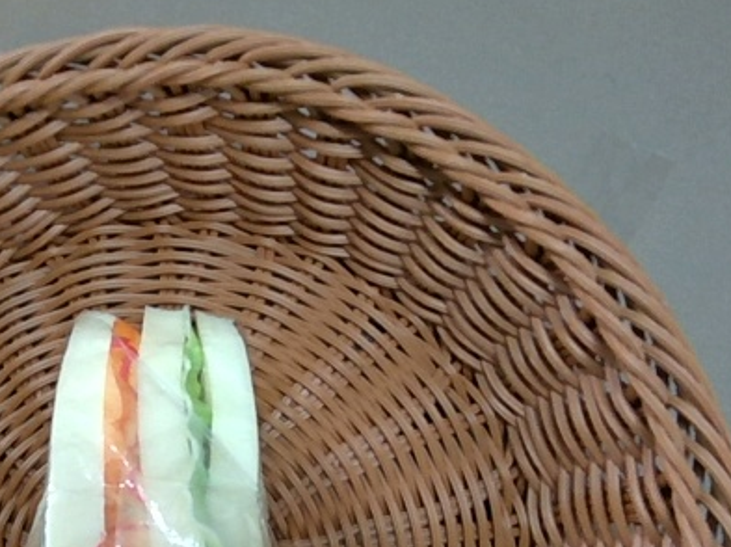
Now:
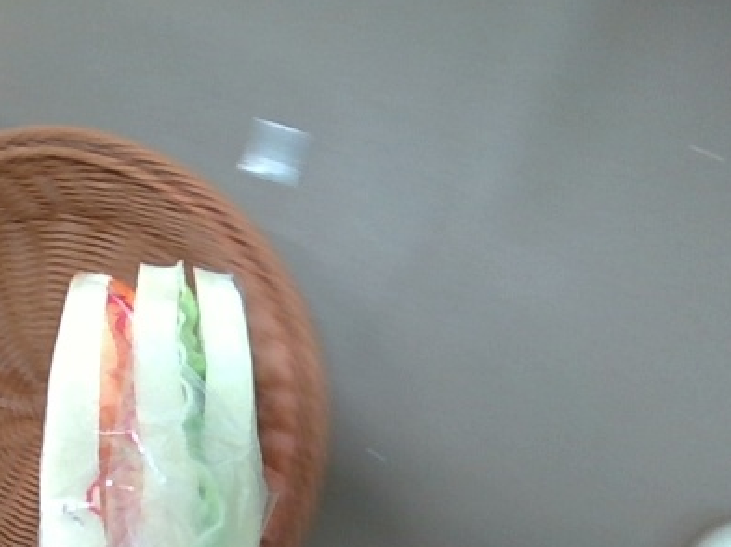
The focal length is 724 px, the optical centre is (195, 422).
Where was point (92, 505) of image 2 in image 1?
moved
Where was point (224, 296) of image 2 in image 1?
moved
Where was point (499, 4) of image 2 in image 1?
out of view
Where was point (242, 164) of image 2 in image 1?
hidden
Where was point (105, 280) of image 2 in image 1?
moved
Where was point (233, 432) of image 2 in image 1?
moved
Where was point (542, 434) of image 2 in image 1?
out of view
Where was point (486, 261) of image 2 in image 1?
out of view
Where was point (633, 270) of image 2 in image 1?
out of view
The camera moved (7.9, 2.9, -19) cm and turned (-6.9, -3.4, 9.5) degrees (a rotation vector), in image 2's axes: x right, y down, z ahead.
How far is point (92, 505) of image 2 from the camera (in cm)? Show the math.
Match in image 1: it moved, so can't triangulate
Estimated depth ≈ 15.0 cm
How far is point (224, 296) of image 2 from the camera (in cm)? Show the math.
Match in image 1: it moved, so can't triangulate
Estimated depth ≈ 19.2 cm
